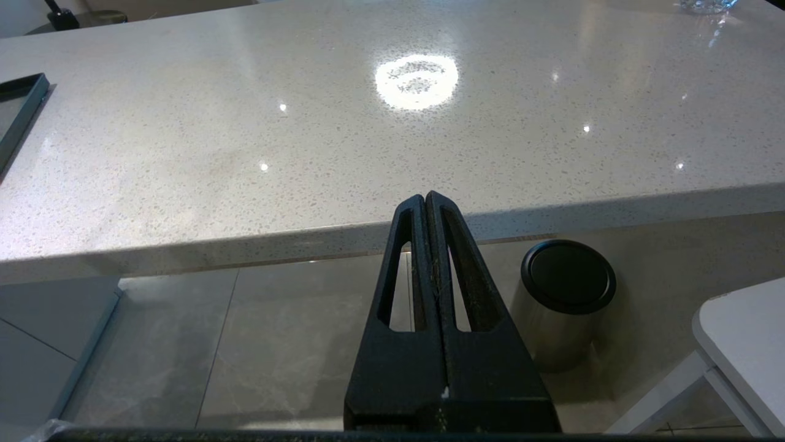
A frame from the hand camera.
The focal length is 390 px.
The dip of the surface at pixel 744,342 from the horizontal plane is 1 deg.
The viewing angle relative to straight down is 42 deg.
